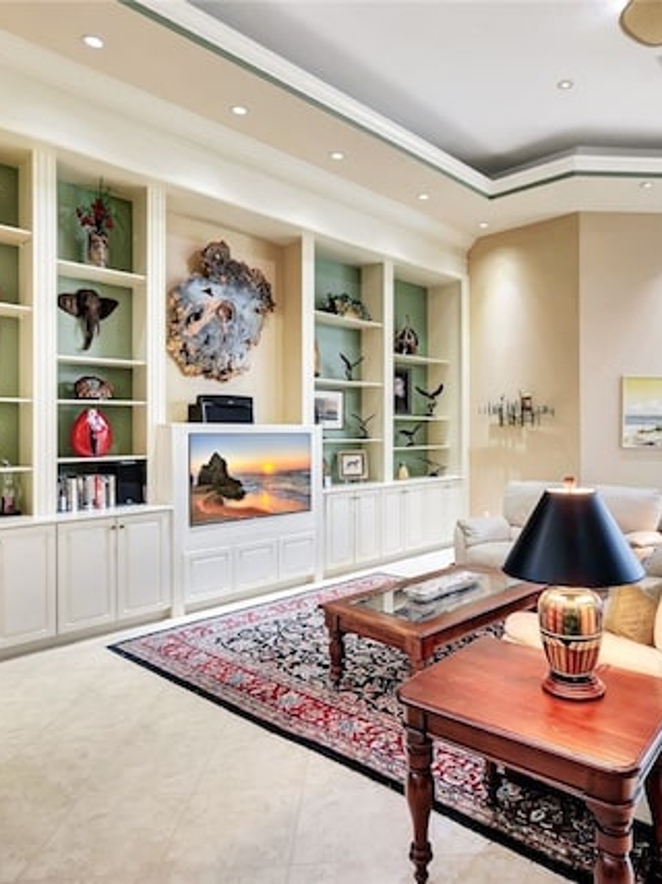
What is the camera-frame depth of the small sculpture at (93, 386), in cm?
429.5
